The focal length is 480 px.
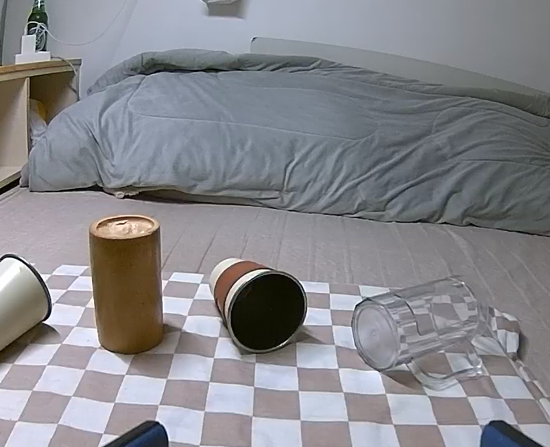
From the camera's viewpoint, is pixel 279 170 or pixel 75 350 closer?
pixel 75 350

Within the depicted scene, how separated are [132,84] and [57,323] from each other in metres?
0.93

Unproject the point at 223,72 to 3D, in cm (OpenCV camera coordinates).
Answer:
(-15.4, -44.1, 135.8)

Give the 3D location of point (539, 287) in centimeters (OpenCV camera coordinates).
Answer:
(52.2, 11.2, 85.3)

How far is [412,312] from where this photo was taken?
0.43 m

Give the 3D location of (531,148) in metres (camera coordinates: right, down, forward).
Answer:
(0.728, -0.241, 1.254)

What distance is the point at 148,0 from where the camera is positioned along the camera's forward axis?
1402mm

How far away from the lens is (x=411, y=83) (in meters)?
1.40

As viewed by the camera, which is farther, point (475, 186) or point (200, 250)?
point (475, 186)

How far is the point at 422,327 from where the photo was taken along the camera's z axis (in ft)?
1.41

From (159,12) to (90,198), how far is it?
2.238 feet

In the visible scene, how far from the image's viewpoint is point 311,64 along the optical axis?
1411 mm

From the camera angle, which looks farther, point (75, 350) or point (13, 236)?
point (13, 236)

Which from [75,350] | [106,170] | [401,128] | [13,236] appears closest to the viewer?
[75,350]

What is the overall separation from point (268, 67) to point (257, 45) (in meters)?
0.11

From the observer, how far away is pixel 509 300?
2.591 feet

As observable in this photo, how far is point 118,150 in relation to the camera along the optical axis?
1130 mm

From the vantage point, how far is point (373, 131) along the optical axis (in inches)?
48.57

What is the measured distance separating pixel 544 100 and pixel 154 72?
4.071 ft

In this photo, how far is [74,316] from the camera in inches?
19.69

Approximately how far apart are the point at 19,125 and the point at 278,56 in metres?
0.76

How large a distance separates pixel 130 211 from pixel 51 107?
0.69 metres

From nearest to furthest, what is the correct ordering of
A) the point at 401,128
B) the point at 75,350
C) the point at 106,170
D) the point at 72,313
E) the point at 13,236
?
the point at 75,350
the point at 72,313
the point at 13,236
the point at 106,170
the point at 401,128
